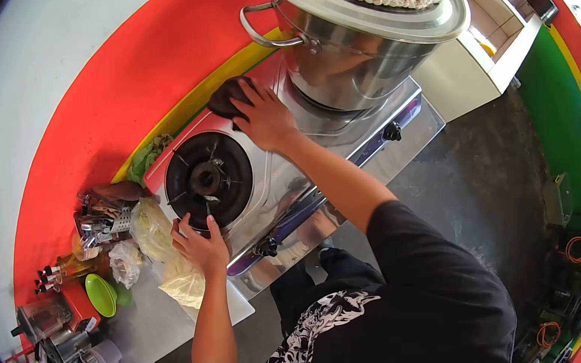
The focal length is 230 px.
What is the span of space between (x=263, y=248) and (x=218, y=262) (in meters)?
0.12

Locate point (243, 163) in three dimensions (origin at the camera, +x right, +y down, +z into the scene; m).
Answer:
(-0.104, -0.040, 0.503)

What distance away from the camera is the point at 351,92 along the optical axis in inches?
17.91

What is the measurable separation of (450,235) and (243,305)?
1.41 m

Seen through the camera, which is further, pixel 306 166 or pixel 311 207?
pixel 311 207

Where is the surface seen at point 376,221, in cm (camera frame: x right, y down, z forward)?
(13.6, 6.4, 34.5)

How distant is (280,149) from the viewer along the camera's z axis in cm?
44.9

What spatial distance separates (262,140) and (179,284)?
0.40m

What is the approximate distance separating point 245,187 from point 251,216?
0.213ft

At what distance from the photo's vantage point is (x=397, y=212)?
31.6 cm

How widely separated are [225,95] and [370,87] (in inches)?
12.94

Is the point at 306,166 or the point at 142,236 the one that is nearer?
the point at 306,166

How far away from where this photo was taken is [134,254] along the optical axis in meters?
0.58

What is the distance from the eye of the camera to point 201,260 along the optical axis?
45.5cm

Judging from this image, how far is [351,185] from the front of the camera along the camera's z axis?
37.9 centimetres

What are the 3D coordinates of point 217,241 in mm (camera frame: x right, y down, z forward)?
(-159, 129, 468)

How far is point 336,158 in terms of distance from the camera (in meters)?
0.40

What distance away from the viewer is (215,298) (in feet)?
1.28

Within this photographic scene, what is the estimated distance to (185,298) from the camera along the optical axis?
490mm

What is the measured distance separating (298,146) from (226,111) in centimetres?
20.1
